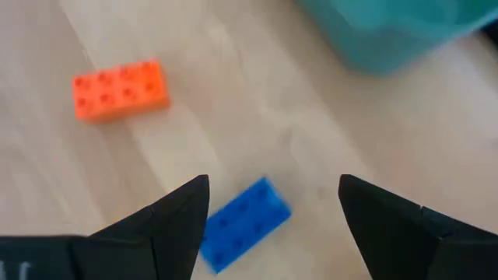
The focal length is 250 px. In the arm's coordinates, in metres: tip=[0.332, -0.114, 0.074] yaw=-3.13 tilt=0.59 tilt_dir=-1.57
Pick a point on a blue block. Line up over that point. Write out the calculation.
Blue block: at (243, 224)
Going straight down, the gripper lands at: (266, 189)
Offset right in the image ≈ -0.015 m
Offset up in the image ≈ -0.023 m
Image right, in the arm's axes = (cos(yaw), sin(yaw)) = (cos(-3.13), sin(-3.13)) = (-1.000, -0.012)
Image up, in the arm's axes = (-sin(yaw), cos(yaw)) = (0.012, -1.000)
Move = offset right × image right + offset up × image up = -0.015 × (-1.000, -0.012) + (-0.023) × (0.012, -1.000) = (0.015, 0.023) m
New position = tip + move = (0.332, -0.114) + (0.015, 0.023) = (0.347, -0.091) m
Length of the move = √(0.015² + 0.023²) = 0.027 m
Lined up already (within 0.02 m)? 0.027 ≥ 0.02, so no
